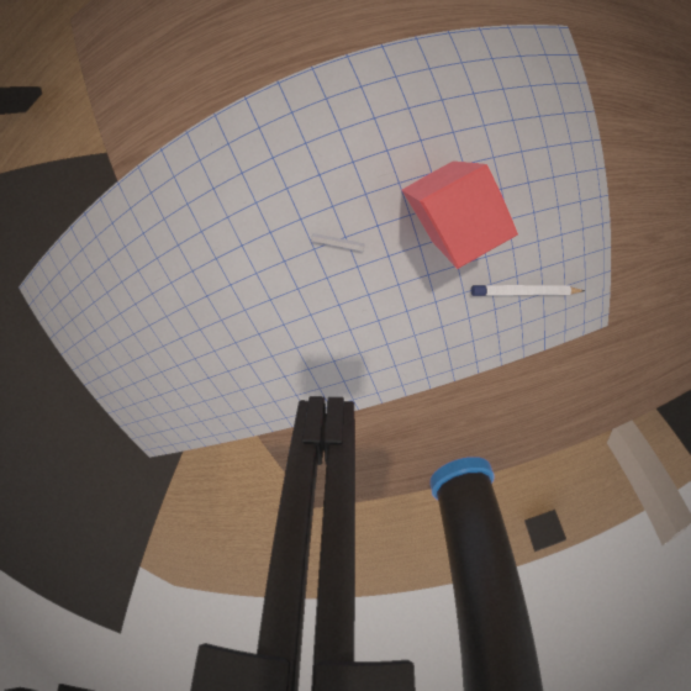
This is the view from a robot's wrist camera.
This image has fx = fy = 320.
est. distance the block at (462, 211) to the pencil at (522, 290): 126 millimetres
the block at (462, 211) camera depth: 162 millimetres
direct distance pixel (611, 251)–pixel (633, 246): 35 millimetres
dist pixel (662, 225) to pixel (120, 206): 530 millimetres
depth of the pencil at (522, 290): 248 millimetres
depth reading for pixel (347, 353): 295 millimetres
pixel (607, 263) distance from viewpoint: 236 millimetres
